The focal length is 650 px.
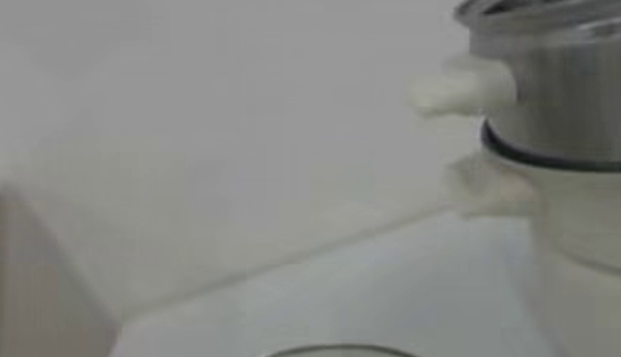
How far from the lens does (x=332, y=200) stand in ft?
2.27

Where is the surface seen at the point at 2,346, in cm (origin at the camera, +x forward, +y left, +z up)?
(73.5, 37.1, -20.0)

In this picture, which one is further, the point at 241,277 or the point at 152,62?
the point at 241,277

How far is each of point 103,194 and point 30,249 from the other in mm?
112

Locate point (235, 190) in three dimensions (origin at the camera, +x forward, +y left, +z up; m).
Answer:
(0.687, 0.081, -0.013)

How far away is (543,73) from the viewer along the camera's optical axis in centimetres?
31.2

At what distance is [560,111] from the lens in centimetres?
31.2

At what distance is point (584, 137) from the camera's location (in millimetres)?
308

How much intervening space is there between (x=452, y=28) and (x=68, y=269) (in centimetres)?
47.8

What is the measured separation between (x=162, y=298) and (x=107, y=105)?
0.731ft

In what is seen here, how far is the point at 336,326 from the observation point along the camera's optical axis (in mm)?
544

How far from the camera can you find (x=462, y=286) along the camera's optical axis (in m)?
0.53

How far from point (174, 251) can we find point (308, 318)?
205 mm

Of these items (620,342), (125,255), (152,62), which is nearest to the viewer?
(620,342)

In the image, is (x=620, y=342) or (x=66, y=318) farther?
(x=66, y=318)

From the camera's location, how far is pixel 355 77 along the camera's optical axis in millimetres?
658

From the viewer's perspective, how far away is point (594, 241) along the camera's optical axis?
1.075 ft

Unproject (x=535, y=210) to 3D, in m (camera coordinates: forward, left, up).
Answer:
(0.350, -0.116, -0.017)

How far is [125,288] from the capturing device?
2.352 ft

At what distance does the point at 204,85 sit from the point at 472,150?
27.8 cm

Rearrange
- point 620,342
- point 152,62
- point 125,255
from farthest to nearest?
point 125,255
point 152,62
point 620,342

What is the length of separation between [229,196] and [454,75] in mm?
384
